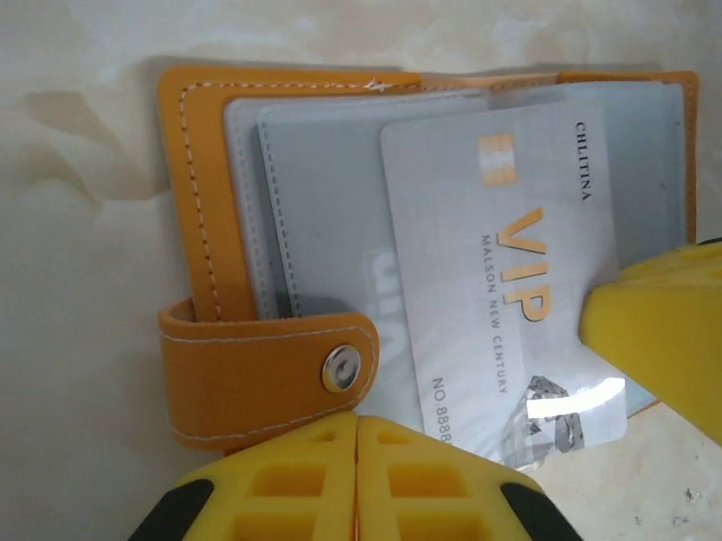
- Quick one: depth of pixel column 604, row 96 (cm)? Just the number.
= 11.3
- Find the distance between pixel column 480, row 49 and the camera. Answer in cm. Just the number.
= 11.7
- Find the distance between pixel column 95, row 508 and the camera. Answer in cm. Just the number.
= 8.0
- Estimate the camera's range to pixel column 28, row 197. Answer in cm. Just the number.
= 7.5
